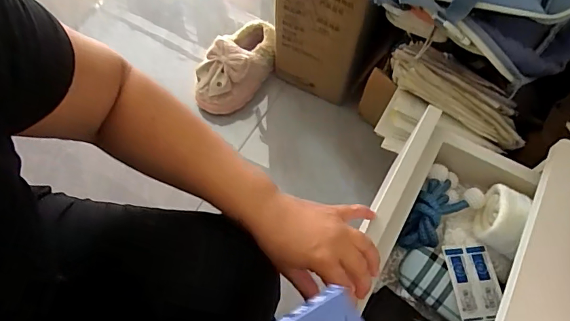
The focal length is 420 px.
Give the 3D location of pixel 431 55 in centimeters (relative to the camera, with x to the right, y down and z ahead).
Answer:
(23.3, -16.7, 67.4)

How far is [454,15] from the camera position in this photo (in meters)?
0.521

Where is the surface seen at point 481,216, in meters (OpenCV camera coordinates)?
(0.240, 0.068, 0.516)

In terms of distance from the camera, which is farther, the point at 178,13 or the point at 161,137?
the point at 178,13

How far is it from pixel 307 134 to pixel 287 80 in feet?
0.516

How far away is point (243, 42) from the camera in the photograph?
995 millimetres

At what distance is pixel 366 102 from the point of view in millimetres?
856

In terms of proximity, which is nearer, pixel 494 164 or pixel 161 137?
pixel 161 137

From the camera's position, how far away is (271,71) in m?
1.023

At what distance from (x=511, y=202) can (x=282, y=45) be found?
1.908 feet

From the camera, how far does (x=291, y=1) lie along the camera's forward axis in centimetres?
79.7

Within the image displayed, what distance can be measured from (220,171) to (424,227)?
25.7 centimetres

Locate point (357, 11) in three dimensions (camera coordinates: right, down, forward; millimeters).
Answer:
(126, -260, 739)

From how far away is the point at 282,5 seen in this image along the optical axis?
82.2 cm

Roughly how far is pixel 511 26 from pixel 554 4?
0.076 metres

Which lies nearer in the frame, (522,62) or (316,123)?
(522,62)

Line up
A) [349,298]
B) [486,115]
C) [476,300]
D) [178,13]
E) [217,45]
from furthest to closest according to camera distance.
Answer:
[178,13] > [217,45] > [486,115] > [476,300] > [349,298]

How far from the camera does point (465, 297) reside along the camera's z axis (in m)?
0.474

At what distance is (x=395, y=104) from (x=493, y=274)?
31.9 centimetres

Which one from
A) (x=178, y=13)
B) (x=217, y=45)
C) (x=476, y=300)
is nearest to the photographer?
(x=476, y=300)

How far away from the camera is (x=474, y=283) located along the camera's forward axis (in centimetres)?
48.2

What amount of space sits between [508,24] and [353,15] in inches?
10.15

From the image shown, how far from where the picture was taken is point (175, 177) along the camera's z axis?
414 mm
